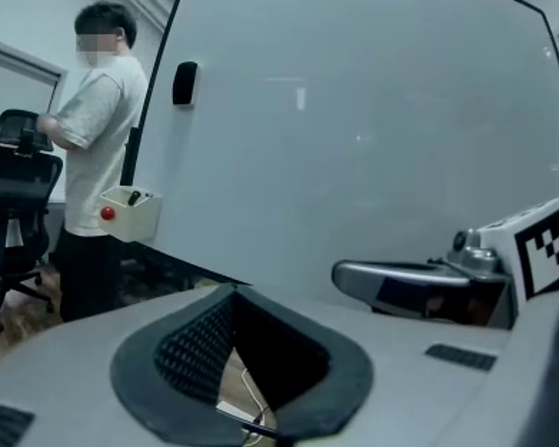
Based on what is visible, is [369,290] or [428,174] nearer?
[369,290]

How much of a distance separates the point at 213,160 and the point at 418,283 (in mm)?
423

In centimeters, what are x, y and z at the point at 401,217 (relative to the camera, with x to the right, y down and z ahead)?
(23.1, -0.5, 40.4)

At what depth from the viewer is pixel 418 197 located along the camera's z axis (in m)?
0.40

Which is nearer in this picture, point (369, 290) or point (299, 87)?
point (369, 290)

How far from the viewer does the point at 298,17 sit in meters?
0.37

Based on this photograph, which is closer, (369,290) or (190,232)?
(369,290)

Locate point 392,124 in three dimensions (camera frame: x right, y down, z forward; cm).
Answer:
(22.7, -18.0, 38.4)

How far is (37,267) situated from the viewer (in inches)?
45.72

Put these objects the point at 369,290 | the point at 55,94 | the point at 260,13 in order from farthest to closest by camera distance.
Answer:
the point at 55,94 → the point at 260,13 → the point at 369,290

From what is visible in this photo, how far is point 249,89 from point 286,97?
88 mm

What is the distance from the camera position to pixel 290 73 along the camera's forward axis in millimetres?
395

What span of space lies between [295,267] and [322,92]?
0.36 m

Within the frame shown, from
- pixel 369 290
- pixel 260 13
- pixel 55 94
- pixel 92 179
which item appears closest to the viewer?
pixel 369 290

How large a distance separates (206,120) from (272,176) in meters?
0.20

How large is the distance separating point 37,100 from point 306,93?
7.619ft

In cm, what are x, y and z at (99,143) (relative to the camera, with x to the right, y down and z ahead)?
(-58.4, -24.7, 51.7)

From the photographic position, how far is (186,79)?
39.4cm

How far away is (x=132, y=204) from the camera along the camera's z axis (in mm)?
381

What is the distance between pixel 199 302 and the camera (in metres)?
0.09

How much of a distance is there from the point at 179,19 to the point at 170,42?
0.285 feet

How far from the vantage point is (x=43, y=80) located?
35.70 inches

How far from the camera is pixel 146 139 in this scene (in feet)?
1.52
